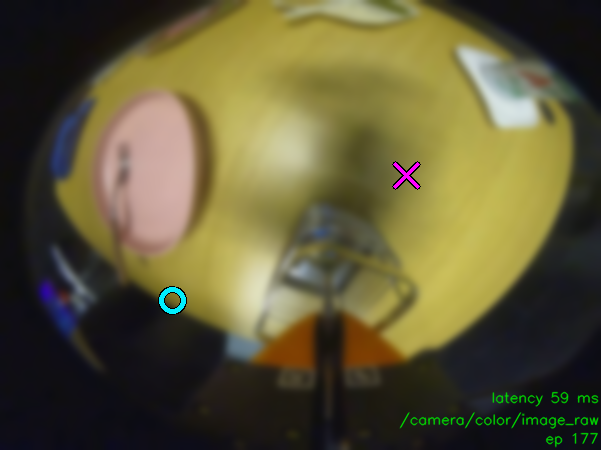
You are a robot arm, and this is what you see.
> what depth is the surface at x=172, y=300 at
26.7 centimeters from the camera.
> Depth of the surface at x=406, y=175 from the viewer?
Around 16.0 centimeters.
